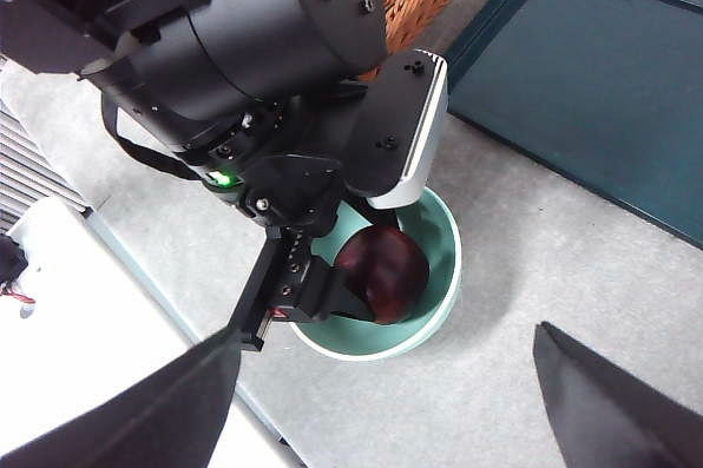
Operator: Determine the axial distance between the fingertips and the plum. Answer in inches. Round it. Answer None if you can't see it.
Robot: 6
